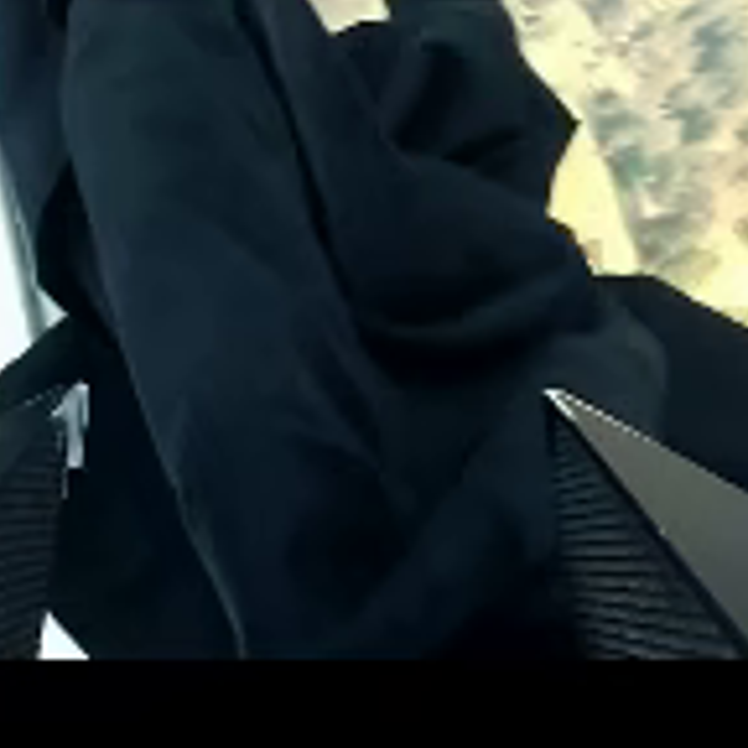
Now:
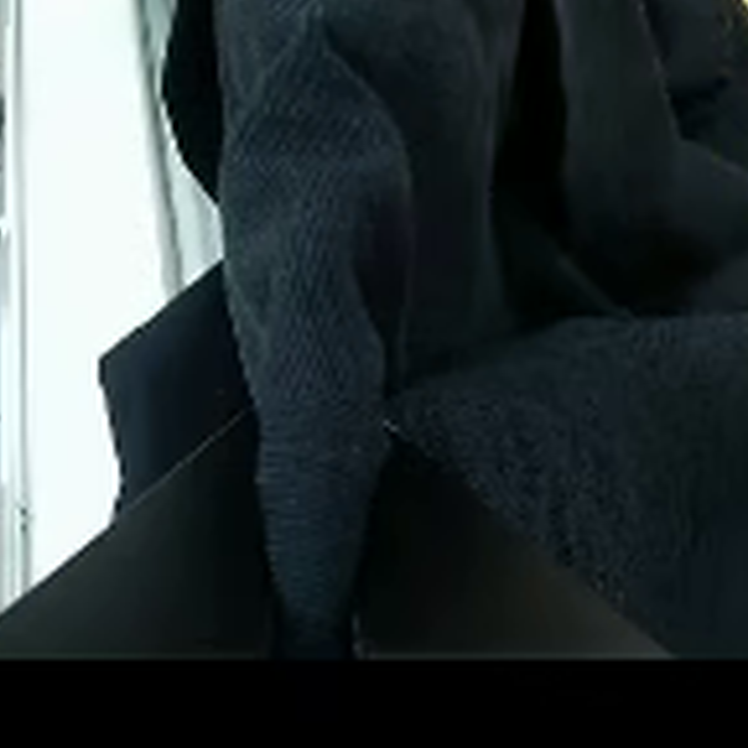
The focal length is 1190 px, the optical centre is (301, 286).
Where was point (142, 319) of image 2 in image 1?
[13, 356]
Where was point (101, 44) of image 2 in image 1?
out of view
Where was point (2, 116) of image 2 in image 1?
out of view
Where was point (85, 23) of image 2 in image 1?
out of view
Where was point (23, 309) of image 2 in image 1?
out of view
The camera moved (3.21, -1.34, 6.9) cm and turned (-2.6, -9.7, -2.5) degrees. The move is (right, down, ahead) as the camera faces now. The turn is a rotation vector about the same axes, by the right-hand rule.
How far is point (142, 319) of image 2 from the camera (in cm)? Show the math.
Match in image 1: (13, 356)
Lens distortion: small
Corrected for the turn = (13, 356) rotated by (2.6, 9.7, 2.5) degrees = (218, 293)
Shift in x = 218 − 142 = 76 px
Pixels from centre = 218 − 301 = -83 px
Depth = (focal length × move right − pixels from centre × move ahead) ÷ shift = (1190 × 3.21 − (-83) × 6.9) ÷ 76 = (3819.9 − (-572.7)) ÷ 76 = 4392.6 ÷ 76 = 57.8 cm
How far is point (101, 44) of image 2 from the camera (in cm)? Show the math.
Match in image 1: out of view, so can't triangulate
Estimated depth ≈ 73.7 cm
